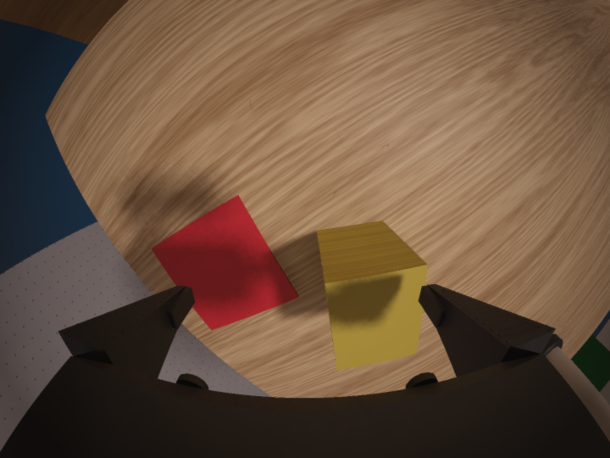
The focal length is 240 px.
* **the point at (272,159) distance from lens:** 14.0 cm
* **depth to the point at (392,261):** 10.0 cm
* **the tile at (225,265) camera range:** 15.9 cm
* **larger camera distance the point at (196,135) or the point at (328,289):** the point at (196,135)
* **3D dist the tile at (225,265) to the block at (371,293):** 10.4 cm
* **the block at (371,293) distance from lens:** 9.5 cm
